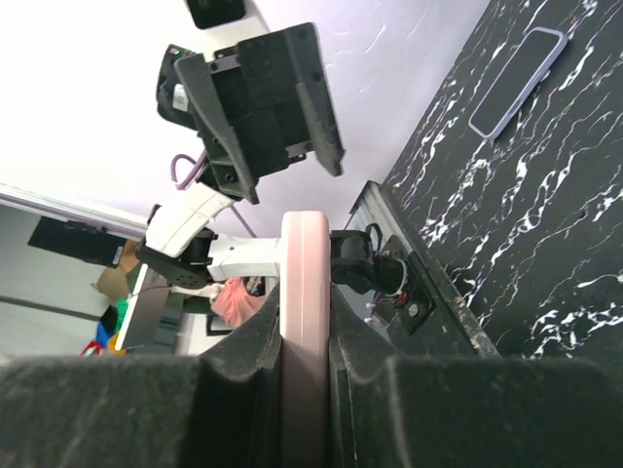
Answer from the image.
shallower of the point at (66, 394) and the point at (236, 22) - The point at (66, 394)
the point at (286, 205) camera distance - 908 millimeters
3D distance between the point at (605, 254) and the point at (302, 247) - 388 millimeters
est. distance the point at (236, 22) to the point at (469, 343) - 442 millimeters
the point at (302, 247) range from camera - 93 millimeters
